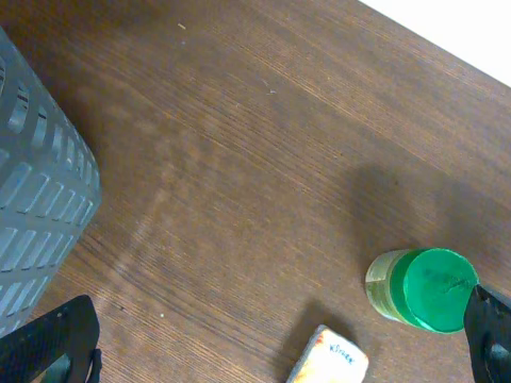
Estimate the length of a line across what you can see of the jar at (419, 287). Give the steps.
Actual size ≈ 6.4 cm
Endpoints: (408, 324), (432, 248)
Apparent size = √((432 − 408)² + (324 − 248)²) = 80 px
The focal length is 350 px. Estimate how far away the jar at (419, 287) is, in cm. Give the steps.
Depth = focal length × actual size / apparent size = 350 × 6.4 / 80 = 28.0 cm
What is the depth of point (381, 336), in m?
0.342
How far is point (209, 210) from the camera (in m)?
0.350
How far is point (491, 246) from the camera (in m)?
0.377
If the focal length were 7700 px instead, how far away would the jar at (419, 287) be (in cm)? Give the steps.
Depth = focal length × actual size / apparent size = 7700 × 6.4 / 80 = 616.0 cm
